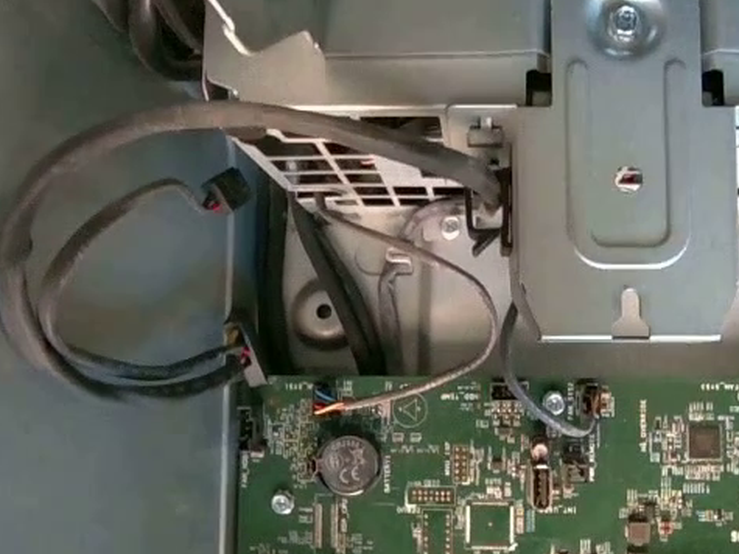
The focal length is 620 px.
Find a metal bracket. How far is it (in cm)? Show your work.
Position in the image: (626, 218)
Edge pixels: (515, 155), (733, 155)
Apparent size = 733 − 515 = 218 px
Physical size ≈ 4.8 cm
Depth = focal length × physical size ÷ apparent size = 620 × 4.8 ÷ 218 = 13.7 cm
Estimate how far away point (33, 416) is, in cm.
12.0
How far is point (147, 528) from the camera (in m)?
0.16
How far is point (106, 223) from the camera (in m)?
0.12
